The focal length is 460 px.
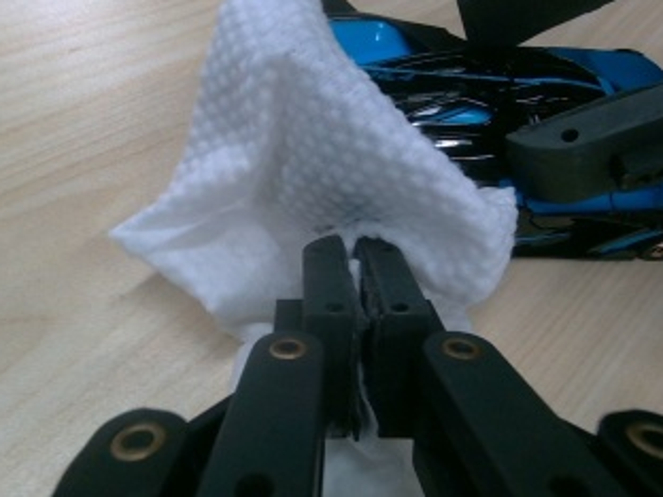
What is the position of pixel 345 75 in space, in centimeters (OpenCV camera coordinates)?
(0.2, -2.8, 7.5)

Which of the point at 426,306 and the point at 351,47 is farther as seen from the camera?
the point at 351,47

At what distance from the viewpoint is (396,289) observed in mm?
69

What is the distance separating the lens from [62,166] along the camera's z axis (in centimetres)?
11.4

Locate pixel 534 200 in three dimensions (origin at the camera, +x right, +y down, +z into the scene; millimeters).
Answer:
(48, -11, 112)

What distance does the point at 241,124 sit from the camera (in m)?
0.080

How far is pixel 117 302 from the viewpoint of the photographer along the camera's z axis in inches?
3.98

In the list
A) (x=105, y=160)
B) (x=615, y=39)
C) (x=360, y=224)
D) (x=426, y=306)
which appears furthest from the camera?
(x=615, y=39)

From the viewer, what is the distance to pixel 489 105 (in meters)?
0.113

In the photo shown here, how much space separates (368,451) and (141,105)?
109 millimetres

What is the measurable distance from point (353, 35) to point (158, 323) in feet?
0.288

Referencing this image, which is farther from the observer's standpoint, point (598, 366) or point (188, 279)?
point (598, 366)

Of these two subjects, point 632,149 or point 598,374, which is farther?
point 598,374

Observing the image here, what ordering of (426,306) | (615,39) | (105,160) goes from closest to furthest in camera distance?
(426,306) → (105,160) → (615,39)

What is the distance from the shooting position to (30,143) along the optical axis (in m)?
0.115

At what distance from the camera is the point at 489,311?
124 mm

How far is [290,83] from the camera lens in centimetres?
7.4

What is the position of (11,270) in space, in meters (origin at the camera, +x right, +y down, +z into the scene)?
(-0.072, 0.005, 0.099)

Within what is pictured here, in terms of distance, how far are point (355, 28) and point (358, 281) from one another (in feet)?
0.245

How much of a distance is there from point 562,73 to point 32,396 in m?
0.144

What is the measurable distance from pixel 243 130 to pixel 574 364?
0.335 feet

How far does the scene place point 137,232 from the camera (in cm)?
8.3

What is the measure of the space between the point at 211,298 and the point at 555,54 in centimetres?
11.6
